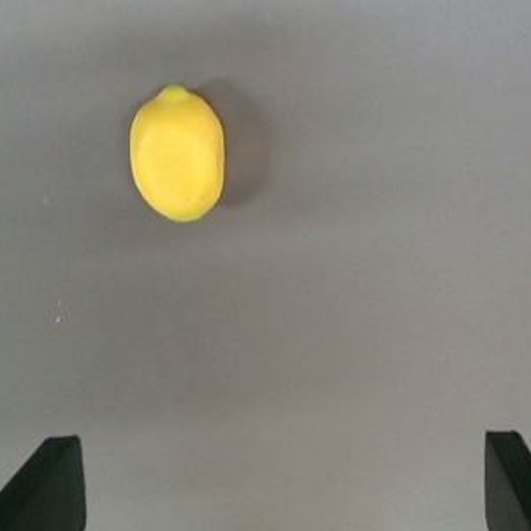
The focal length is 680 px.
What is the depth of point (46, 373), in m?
0.55
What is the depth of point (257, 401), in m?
0.56
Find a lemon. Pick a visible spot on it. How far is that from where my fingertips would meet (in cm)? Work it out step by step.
Where the fingertips would meet: at (284, 445), depth ≈ 16.4 cm
Lemon: at (174, 132), depth ≈ 43.5 cm
Forward = object depth - fingertip depth = 43.5 - 16.4 = 27.1 cm
Right of the fingertips ≈ -8.8 cm
Down from the fingertips ≈ -10.1 cm
Total distance = √(forward² + right² + down²) = √(27.1² + (-8.8)² + (-10.1)²) = 30.2 cm
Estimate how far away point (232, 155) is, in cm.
49.2
